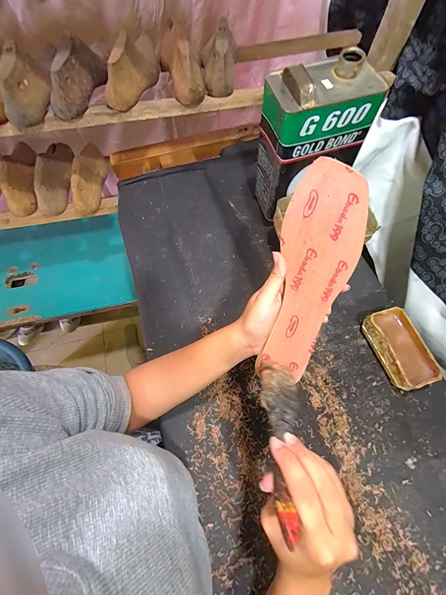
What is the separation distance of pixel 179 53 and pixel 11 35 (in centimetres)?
38.7

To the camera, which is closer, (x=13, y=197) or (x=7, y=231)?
(x=13, y=197)

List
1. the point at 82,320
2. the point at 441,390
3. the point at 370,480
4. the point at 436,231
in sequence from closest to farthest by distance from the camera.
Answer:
1. the point at 370,480
2. the point at 441,390
3. the point at 436,231
4. the point at 82,320

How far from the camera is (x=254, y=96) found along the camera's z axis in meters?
0.508

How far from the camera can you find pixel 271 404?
0.259 metres

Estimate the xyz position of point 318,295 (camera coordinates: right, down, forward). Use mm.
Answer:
(106, -2, 298)

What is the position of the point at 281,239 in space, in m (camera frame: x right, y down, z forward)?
(0.062, -0.061, 0.284)

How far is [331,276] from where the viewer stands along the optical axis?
29.2cm

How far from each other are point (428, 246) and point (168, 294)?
541 mm

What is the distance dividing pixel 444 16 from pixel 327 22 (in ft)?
1.072

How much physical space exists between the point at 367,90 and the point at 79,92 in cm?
45.9

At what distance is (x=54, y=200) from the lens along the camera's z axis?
2.047 ft

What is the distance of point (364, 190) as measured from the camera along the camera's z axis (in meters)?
0.266

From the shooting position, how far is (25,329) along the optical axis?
44.08 inches

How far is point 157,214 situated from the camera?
606mm

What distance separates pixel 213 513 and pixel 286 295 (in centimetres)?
31.5

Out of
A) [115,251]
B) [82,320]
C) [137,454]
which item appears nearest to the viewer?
[137,454]

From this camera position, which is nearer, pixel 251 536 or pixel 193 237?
pixel 251 536

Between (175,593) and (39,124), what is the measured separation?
65.2 cm

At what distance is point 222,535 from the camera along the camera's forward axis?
1.166 ft

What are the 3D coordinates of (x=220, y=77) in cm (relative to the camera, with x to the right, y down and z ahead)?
(-0.5, -38.6, 46.9)

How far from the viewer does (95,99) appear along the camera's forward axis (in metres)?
0.487

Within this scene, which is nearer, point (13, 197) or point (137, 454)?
point (137, 454)
